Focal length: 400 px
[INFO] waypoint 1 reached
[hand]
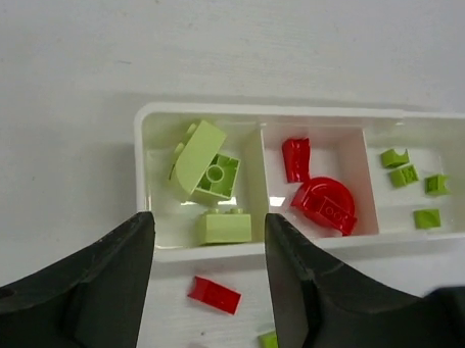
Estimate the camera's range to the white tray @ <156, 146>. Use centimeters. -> ~29.9 centimetres
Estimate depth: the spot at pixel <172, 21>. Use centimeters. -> ~33.9 centimetres
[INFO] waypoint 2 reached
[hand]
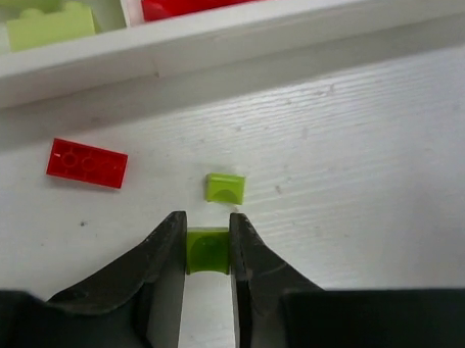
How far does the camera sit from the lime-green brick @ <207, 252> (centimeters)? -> ~14.4 centimetres
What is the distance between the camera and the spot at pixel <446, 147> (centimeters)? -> ~20.8 centimetres
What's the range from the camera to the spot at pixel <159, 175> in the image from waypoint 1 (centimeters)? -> ~30.0 centimetres
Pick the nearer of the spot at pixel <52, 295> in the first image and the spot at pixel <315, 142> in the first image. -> the spot at pixel <52, 295> in the first image
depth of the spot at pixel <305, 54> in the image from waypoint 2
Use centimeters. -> ~20.1 centimetres
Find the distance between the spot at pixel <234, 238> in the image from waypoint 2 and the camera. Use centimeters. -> ~11.8 centimetres
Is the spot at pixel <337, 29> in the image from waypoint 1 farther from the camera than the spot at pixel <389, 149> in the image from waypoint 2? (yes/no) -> yes
